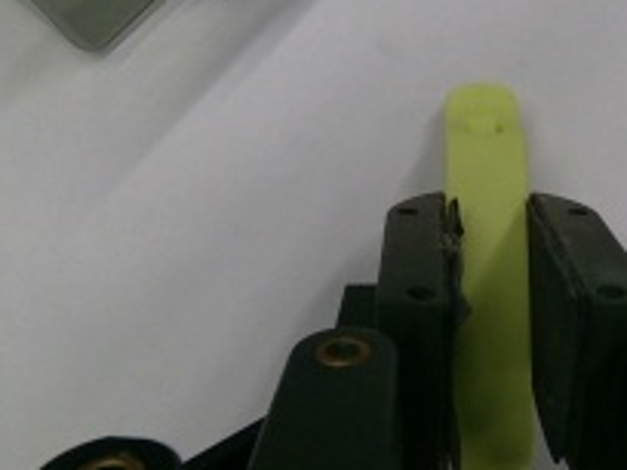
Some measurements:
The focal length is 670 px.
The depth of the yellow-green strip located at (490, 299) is 9 centimeters.
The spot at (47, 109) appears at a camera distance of 14 centimeters.
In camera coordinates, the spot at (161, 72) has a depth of 14 centimeters.
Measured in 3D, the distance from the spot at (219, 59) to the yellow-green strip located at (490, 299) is 8 centimeters.
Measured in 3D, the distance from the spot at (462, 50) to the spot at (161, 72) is 6 centimeters.
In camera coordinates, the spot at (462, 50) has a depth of 13 centimeters.
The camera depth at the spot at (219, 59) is 14 centimeters.
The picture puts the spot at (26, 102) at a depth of 14 centimeters.
